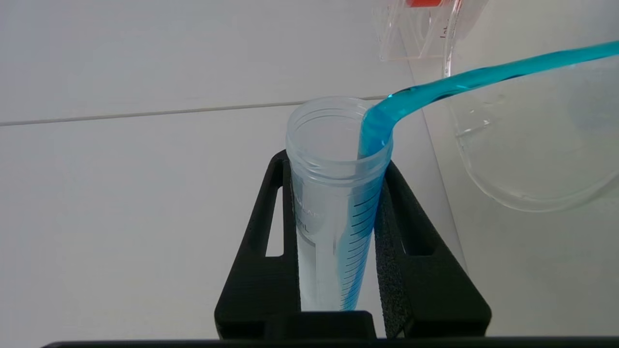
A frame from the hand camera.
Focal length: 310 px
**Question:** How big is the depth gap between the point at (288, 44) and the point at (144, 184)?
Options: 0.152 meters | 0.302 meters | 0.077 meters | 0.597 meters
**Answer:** 0.077 meters

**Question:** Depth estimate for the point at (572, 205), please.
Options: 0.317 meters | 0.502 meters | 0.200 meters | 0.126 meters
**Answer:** 0.200 meters

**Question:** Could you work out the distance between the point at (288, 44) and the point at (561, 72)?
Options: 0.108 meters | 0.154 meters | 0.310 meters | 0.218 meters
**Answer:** 0.310 meters

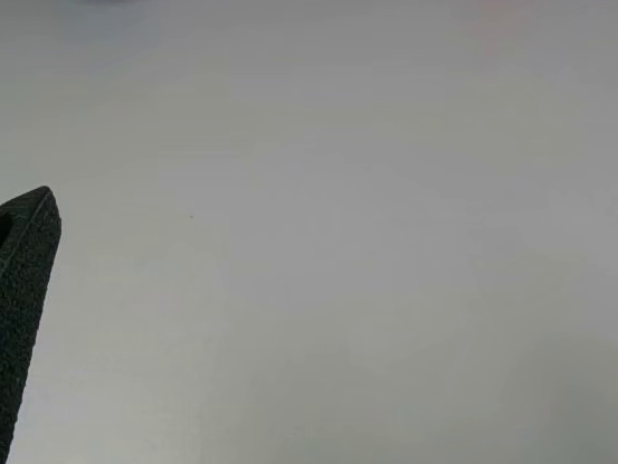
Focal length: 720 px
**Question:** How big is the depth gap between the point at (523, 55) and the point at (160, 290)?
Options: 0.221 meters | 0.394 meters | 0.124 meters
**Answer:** 0.124 meters

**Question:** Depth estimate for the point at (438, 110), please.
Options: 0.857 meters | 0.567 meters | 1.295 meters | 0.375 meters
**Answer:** 0.375 meters

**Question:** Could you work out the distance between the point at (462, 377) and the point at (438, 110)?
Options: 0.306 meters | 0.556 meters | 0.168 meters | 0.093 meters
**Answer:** 0.168 meters

